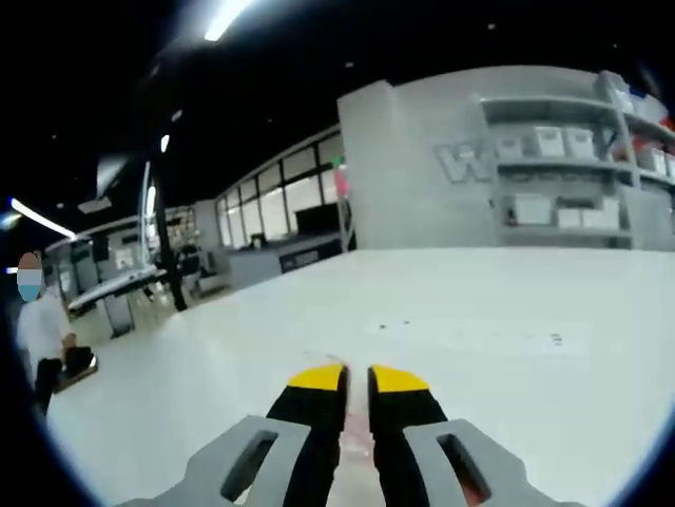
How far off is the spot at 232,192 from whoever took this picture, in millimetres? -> Roughly 4904 millimetres.
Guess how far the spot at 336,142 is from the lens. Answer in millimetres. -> The spot at 336,142 sits about 3284 millimetres away.
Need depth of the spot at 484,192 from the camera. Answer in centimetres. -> Around 198.1 centimetres.
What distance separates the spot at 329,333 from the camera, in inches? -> 12.4 inches or so.
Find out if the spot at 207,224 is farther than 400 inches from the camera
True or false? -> false
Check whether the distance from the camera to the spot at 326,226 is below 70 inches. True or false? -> false
